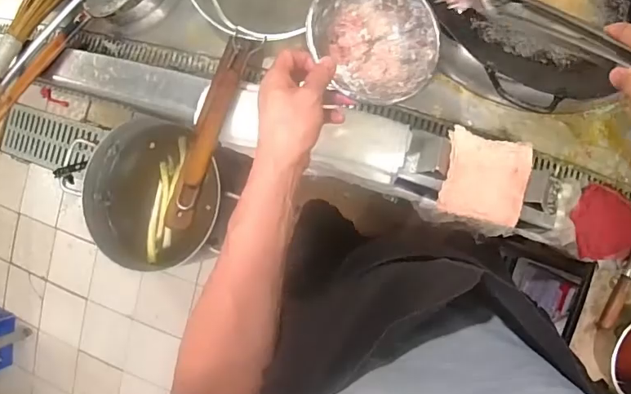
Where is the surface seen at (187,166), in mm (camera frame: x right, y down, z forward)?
(-183, -45, 699)

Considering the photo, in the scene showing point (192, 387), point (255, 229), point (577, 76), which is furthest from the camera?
point (577, 76)

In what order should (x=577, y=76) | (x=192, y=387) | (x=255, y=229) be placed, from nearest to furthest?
(x=192, y=387)
(x=255, y=229)
(x=577, y=76)

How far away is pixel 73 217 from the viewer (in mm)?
1626

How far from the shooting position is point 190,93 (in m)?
0.800

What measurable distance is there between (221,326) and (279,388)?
0.153 m

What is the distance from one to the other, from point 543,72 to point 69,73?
80.5 cm

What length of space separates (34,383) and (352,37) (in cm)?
174.6

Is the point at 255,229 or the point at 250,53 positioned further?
the point at 250,53

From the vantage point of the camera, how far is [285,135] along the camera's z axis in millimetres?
486

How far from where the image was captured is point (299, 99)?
0.496 metres

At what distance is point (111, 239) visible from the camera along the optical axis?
1037mm

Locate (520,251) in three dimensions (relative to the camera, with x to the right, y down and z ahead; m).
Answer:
(0.439, 0.114, 1.014)

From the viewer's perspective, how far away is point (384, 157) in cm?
71.4

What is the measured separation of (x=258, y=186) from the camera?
0.484 m

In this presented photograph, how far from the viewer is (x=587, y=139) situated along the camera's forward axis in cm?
76.2

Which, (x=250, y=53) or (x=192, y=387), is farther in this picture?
(x=250, y=53)

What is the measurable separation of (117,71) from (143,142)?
24.8 centimetres

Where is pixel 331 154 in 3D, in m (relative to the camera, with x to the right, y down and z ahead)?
(0.023, -0.062, 0.732)

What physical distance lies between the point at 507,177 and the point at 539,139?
0.430 ft

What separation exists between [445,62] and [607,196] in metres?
0.339

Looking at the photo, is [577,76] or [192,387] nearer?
[192,387]

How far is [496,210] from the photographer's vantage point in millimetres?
697
